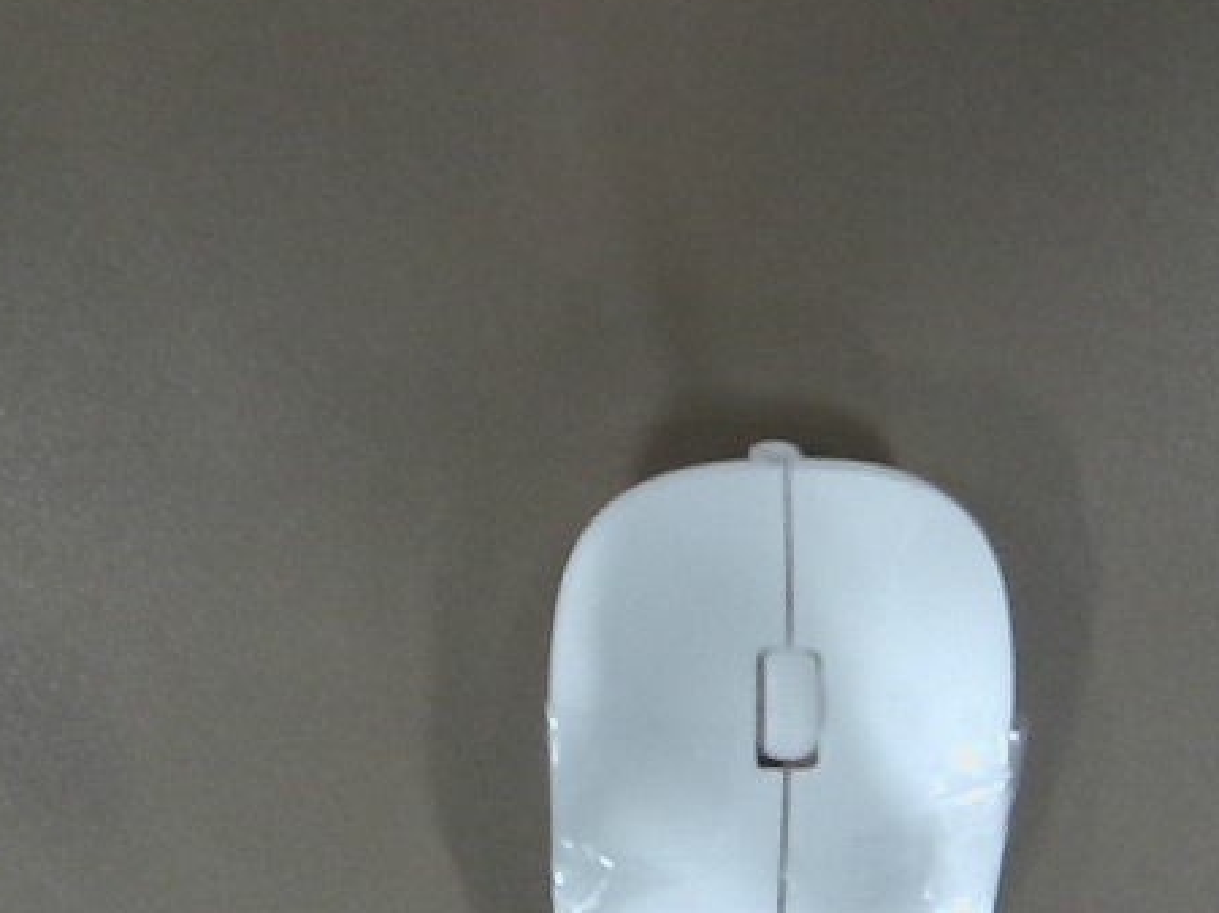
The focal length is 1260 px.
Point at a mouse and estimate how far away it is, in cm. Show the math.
Pixel: (786, 743)
Edges: (551, 774), (1014, 774)
Apparent size = 1014 - 551 = 463 px
Real size ~ 5.7 cm
Distance from the camera = focal length * real size / apparent size = 1260 * 5.7 / 463 = 15.5 cm
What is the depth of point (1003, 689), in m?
0.15
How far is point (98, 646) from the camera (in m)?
0.17
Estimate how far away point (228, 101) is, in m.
0.13
